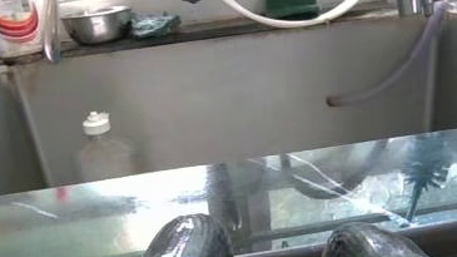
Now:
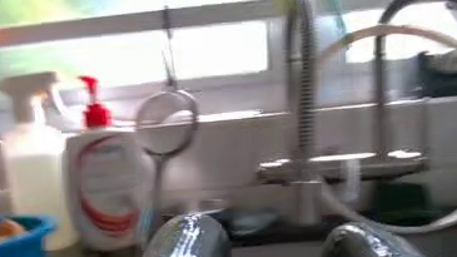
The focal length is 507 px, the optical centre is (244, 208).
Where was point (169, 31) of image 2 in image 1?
out of view
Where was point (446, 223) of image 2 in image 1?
[329, 17]
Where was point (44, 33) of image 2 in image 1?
out of view
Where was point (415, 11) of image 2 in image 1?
out of view
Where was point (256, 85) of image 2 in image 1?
out of view
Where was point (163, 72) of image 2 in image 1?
out of view
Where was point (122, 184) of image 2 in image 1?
out of view
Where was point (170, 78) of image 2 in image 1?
out of view
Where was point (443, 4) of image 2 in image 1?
out of view
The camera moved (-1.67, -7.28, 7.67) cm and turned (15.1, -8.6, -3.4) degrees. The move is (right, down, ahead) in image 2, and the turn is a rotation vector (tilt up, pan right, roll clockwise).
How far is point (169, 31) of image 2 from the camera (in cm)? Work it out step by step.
Match in image 1: out of view, so can't triangulate
Depth by eye ≈ 58.6 cm
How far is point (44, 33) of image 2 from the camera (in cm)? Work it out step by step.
Match in image 1: out of view, so can't triangulate
Depth by eye ≈ 59.5 cm
